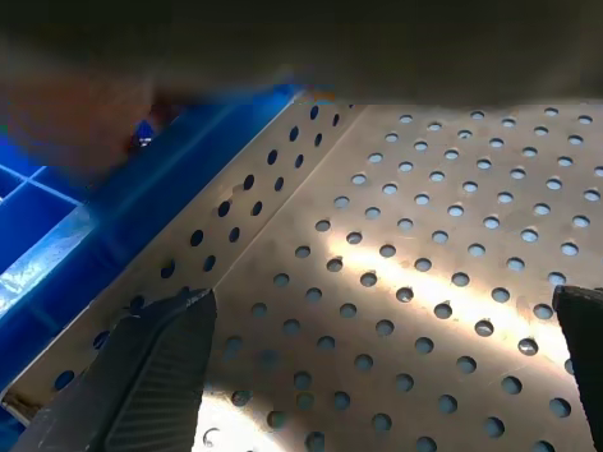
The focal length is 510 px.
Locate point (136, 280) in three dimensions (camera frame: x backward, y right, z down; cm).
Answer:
(-16.9, -5.4, 1.8)

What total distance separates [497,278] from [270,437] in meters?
0.103

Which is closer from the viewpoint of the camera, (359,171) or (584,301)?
(584,301)

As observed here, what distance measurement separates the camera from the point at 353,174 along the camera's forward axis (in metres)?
0.239

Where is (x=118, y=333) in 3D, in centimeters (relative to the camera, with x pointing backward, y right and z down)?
(-7.7, -2.7, 1.6)

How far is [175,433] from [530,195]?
18.7cm

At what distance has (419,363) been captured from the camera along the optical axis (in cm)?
17.5

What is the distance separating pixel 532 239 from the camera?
20.2 cm

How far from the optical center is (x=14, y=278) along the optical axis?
14.6 cm

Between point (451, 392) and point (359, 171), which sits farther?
point (359, 171)

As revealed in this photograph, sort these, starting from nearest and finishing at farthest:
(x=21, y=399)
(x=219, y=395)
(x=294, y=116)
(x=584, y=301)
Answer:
1. (x=584, y=301)
2. (x=21, y=399)
3. (x=219, y=395)
4. (x=294, y=116)

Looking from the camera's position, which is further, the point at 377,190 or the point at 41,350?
the point at 377,190

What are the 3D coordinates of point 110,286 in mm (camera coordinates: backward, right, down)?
(-160, -60, 19)

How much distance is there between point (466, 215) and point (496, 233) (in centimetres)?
1.5

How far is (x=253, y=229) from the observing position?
22.0cm

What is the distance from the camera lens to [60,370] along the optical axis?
0.501ft

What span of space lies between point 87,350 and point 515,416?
13.8 cm

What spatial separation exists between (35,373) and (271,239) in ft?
0.344

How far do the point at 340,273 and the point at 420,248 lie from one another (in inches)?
1.38

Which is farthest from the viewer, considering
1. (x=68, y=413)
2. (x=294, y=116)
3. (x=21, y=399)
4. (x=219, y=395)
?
(x=294, y=116)

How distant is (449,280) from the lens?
0.195 meters

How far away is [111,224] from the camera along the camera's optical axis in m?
0.163

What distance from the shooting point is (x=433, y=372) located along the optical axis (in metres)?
0.172
